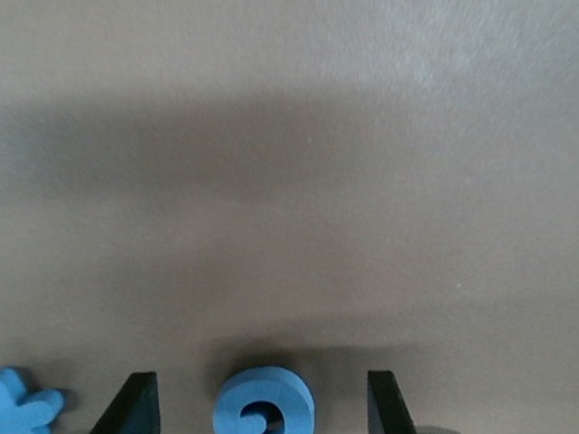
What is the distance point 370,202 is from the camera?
0.165m

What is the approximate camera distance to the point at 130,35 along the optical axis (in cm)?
15.7

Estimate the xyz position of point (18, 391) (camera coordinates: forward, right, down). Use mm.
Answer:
(178, -88, 57)

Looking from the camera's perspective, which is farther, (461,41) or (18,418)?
(18,418)

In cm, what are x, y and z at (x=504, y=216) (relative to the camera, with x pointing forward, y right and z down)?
(16.4, 6.6, 0.0)

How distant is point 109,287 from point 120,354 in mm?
23

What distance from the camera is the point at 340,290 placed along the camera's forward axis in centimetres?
17.1

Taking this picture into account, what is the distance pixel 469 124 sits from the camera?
159 millimetres

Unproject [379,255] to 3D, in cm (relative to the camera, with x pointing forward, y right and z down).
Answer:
(16.8, 2.8, 1.2)

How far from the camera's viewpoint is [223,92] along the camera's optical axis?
0.522 feet

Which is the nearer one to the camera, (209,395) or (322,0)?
(322,0)

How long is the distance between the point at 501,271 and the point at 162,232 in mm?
107

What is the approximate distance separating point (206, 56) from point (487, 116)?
3.35 inches

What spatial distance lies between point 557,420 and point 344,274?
87 millimetres

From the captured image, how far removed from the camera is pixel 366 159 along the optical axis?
16.2cm

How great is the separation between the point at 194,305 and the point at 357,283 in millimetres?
52

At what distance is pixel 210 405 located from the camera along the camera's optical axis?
18.0 cm

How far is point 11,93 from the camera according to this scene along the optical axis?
161mm

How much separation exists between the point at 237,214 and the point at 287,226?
0.052ft

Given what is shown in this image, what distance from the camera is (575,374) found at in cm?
17.4
